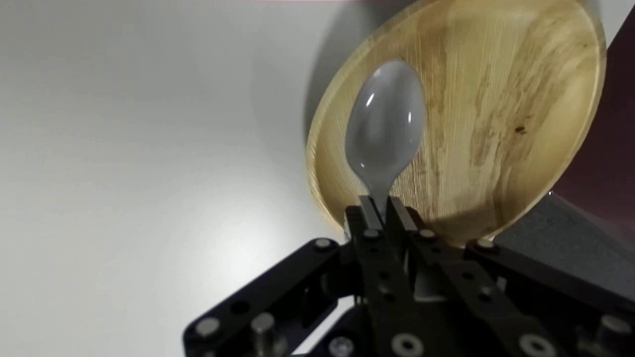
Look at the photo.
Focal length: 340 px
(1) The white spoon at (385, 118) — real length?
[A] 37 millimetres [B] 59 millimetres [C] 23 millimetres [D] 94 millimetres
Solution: B
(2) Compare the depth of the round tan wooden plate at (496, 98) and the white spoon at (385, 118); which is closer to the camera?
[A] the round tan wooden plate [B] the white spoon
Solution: B
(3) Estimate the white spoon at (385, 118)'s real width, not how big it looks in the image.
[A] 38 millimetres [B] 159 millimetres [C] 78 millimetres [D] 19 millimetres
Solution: A
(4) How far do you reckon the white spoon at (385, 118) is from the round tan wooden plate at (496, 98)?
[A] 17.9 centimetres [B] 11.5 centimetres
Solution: A
